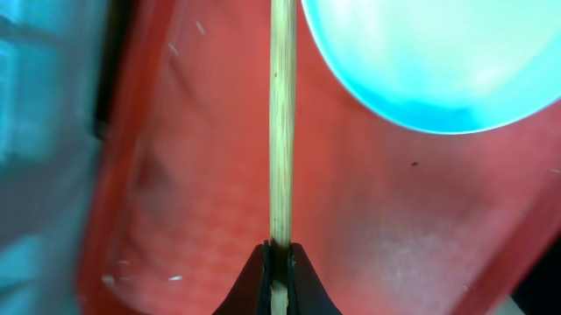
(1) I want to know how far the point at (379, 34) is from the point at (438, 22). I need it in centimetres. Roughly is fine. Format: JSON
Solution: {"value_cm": 4}
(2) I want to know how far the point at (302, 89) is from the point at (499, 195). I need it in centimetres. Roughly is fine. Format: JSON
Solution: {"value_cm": 17}
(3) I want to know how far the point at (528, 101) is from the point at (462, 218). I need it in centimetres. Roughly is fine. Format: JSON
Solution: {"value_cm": 9}
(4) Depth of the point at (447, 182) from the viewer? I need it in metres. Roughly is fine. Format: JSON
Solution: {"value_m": 0.20}
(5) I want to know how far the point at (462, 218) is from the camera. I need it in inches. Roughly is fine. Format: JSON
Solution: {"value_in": 8}
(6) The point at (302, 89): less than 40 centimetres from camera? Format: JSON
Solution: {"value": true}
